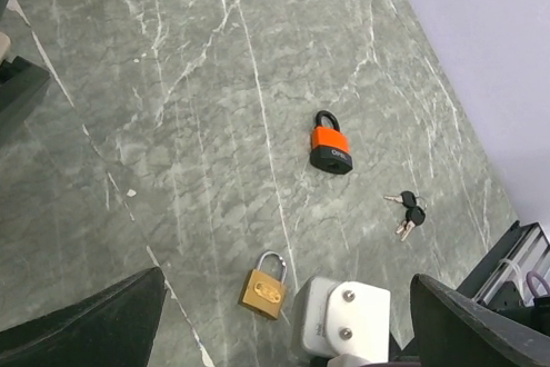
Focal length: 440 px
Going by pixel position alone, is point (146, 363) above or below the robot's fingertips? Below.
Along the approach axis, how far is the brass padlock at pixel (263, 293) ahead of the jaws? 10.9 centimetres.
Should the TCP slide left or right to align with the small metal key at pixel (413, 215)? Right.
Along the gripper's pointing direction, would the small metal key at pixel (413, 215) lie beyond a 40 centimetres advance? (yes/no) No.
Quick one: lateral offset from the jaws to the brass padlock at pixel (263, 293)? Left by 2.8 centimetres.
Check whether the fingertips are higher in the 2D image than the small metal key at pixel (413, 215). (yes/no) No.
